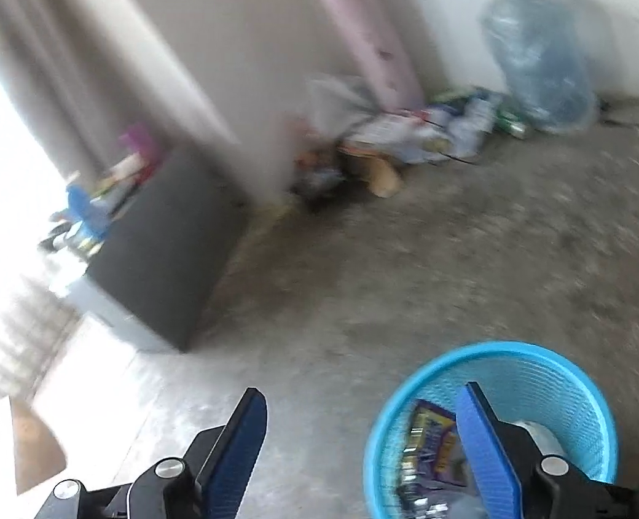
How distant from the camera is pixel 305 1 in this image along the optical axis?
1.234 metres

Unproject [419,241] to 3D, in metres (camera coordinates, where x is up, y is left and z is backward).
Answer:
(0.043, -0.231, -0.855)

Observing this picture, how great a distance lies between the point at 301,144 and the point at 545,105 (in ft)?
2.680

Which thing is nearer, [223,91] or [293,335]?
[293,335]

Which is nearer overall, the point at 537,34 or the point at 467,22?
the point at 537,34

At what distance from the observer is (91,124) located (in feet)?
3.818

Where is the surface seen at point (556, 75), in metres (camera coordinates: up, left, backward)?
(0.508, -0.598, -0.769)

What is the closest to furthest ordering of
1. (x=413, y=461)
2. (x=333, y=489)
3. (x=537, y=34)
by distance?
(x=413, y=461), (x=333, y=489), (x=537, y=34)

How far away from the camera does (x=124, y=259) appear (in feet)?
3.154

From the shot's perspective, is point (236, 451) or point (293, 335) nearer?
point (236, 451)

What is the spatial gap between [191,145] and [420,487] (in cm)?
124.7

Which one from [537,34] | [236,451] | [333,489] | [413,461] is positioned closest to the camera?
[236,451]

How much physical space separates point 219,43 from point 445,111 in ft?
2.463

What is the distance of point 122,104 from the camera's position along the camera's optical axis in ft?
4.005

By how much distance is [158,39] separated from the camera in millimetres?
936

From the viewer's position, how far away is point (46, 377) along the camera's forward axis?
5.977ft

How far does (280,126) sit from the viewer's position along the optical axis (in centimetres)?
125.5

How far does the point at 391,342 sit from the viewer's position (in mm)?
710

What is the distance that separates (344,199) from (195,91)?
1.942ft

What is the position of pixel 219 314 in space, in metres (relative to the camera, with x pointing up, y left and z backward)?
(-0.159, 0.304, -1.105)

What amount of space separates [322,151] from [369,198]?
233 mm

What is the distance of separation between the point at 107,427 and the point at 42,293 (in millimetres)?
1362

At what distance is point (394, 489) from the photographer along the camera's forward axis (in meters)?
0.325
